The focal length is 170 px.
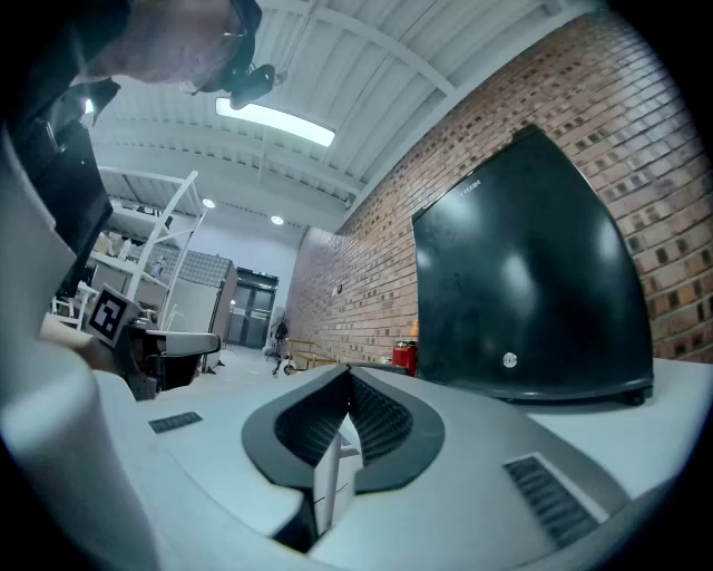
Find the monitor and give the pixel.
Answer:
(524, 290)

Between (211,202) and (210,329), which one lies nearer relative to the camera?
(210,329)

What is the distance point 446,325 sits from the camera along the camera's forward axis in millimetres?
308

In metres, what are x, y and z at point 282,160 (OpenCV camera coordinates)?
(-0.830, -1.370, 1.524)

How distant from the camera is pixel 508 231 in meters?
0.220

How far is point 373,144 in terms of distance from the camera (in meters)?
1.469

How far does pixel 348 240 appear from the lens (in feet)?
5.833

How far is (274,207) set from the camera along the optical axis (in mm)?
2026

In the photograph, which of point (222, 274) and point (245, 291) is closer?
point (222, 274)

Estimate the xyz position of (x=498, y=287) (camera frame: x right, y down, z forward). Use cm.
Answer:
(22.9, 0.5, 22.7)

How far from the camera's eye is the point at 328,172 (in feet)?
5.609

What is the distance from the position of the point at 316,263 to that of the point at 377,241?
141.9cm

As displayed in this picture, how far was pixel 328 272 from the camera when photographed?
2025 millimetres

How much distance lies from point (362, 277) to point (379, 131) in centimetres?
148.9

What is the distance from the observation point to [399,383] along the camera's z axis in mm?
85

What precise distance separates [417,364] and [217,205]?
513.2cm

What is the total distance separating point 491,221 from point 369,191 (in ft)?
5.351

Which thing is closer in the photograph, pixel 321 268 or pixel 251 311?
pixel 321 268
